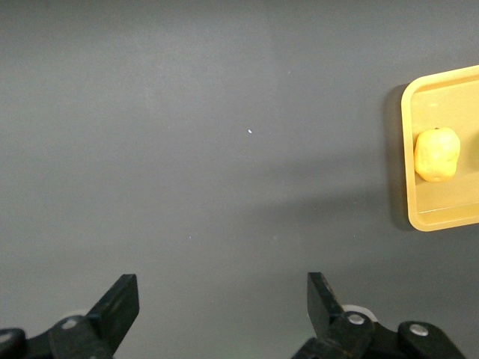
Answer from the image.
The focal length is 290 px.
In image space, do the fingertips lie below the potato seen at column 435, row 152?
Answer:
Yes
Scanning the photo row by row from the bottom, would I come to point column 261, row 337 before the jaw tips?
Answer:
Yes
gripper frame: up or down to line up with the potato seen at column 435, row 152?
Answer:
Up
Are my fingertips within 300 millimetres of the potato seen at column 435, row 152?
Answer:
No
